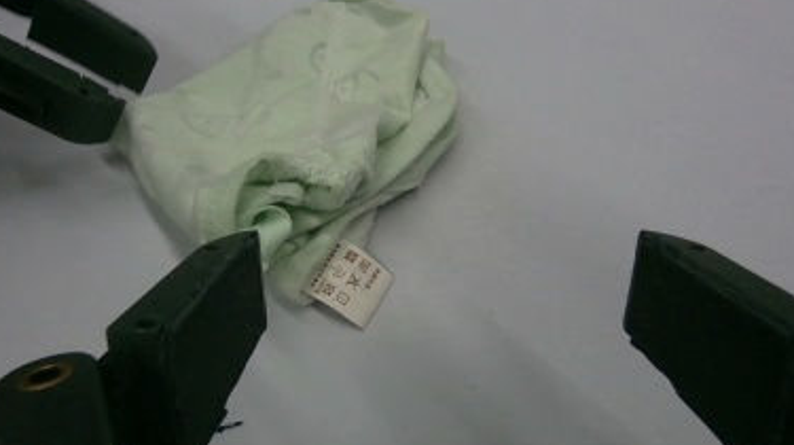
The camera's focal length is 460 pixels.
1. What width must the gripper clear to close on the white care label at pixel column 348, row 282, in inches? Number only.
0.8
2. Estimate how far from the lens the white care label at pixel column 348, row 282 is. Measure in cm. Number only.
13.7
